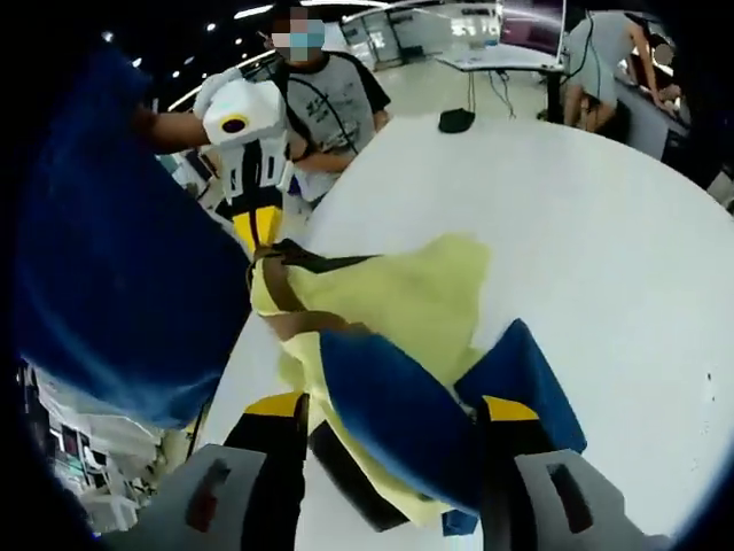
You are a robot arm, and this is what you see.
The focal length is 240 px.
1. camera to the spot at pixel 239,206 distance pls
Around 21.4 centimeters.
